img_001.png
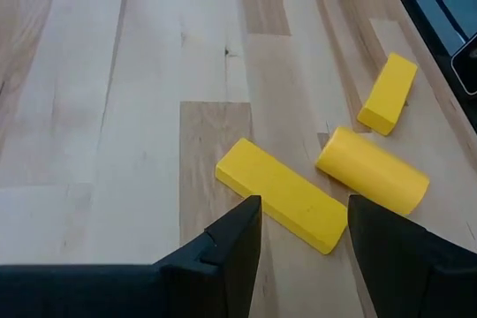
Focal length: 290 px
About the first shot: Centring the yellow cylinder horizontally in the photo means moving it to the left.
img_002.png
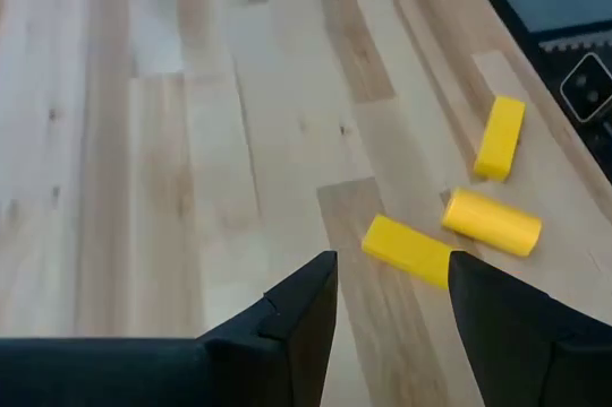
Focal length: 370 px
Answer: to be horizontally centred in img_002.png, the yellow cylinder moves left.
